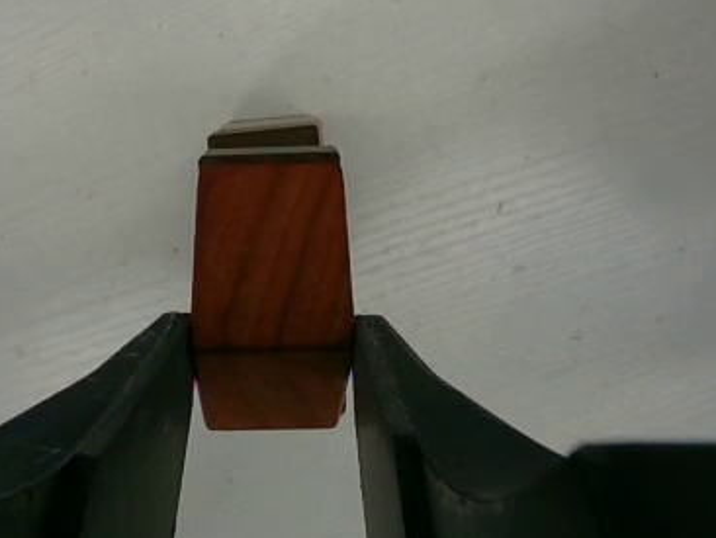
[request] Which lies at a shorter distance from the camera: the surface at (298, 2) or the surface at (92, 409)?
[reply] The surface at (92, 409).
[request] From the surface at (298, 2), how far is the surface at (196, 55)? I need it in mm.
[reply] 41 mm.
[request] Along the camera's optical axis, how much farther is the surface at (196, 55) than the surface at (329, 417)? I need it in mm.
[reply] 100 mm.
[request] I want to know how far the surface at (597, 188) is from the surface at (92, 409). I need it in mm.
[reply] 240 mm.
